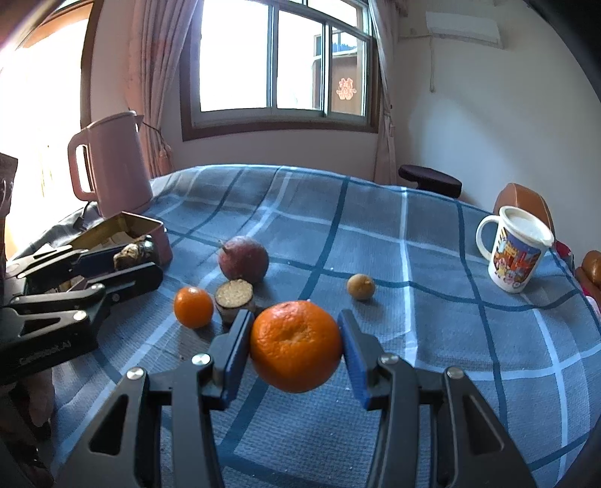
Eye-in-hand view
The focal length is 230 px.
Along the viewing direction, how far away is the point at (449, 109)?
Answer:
152.7 cm.
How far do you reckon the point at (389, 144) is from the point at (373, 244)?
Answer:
221.0 cm.
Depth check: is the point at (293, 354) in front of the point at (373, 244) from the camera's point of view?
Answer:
Yep.
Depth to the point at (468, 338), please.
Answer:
16.6 cm.
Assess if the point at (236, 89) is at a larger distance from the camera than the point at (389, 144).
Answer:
Nope.
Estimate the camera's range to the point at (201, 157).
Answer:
111.6 cm.
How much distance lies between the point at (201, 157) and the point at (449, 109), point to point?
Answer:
228.1 cm.
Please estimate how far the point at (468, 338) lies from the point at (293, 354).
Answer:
19.2 cm.
